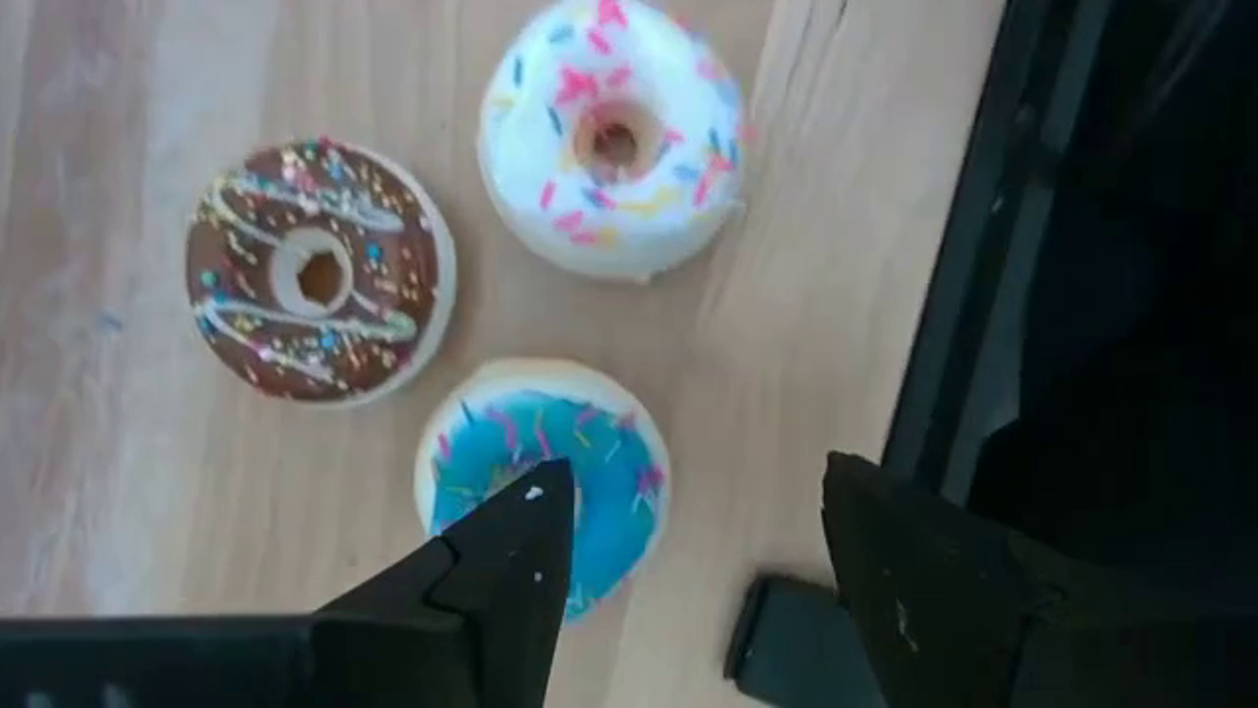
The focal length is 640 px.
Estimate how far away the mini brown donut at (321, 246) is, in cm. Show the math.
True size ≈ 4.8 cm
Opposite edges: (187, 270), (455, 270)
Size in pixels = 455 - 187 = 268 px
Depth = focal length · true size / size in pixels = 640 · 4.8 / 268 = 11.5 cm
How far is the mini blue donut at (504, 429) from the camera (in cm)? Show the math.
True size ≈ 4.8 cm
Opposite edges: (443, 407), (654, 541)
Size in pixels = √((654 - 443)² + (541 - 407)²) = 250 px
Depth = focal length · true size / size in pixels = 640 · 4.8 / 250 = 12.3 cm
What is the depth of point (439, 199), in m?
0.129
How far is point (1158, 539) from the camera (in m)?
0.150
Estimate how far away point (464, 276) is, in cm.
13.1
